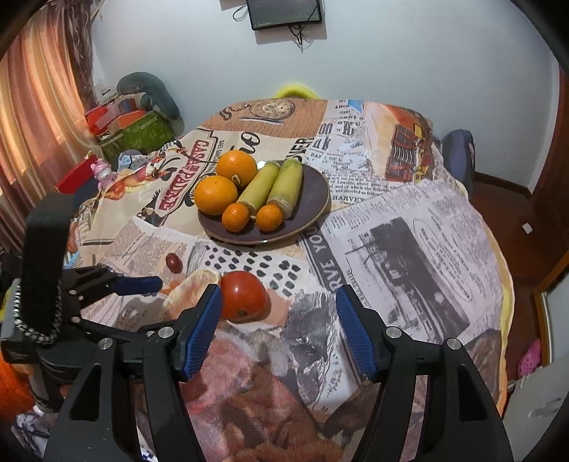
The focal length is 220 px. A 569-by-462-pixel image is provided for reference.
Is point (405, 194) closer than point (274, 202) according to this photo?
No

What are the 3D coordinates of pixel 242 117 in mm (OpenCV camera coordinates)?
(-99, -330, 545)

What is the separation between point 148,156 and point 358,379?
90.0 centimetres

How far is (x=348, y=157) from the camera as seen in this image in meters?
0.399

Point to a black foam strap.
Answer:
(44,270)

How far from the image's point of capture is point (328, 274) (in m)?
0.233

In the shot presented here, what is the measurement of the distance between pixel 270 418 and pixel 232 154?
0.337m

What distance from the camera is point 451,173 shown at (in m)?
0.969

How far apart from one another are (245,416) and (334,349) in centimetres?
10.2

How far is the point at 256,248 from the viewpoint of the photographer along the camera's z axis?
0.881ft

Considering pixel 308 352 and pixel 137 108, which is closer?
pixel 308 352

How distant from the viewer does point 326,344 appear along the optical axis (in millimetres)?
183

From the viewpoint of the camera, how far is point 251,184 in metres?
0.311

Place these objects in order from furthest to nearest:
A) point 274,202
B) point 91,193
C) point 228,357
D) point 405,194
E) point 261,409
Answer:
point 91,193 > point 405,194 > point 274,202 > point 228,357 > point 261,409

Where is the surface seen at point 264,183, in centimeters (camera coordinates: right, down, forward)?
(-2.0, -7.6, 31.2)

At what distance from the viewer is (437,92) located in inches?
33.46

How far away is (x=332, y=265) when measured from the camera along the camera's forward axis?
24.2cm

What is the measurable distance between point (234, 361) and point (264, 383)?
0.034 meters
